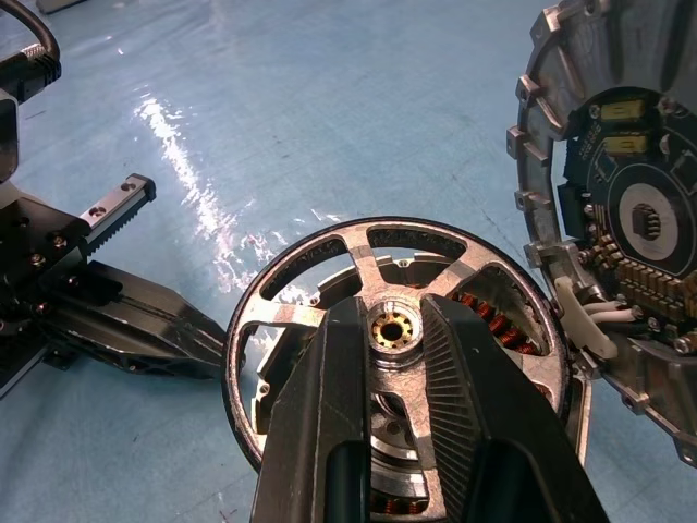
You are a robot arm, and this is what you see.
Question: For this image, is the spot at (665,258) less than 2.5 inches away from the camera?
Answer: no

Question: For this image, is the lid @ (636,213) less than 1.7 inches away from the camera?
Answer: no

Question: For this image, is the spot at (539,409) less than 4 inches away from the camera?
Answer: yes

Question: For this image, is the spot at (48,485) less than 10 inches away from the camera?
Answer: yes

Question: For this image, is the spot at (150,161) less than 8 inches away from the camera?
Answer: no

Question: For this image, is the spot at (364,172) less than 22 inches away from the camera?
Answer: yes

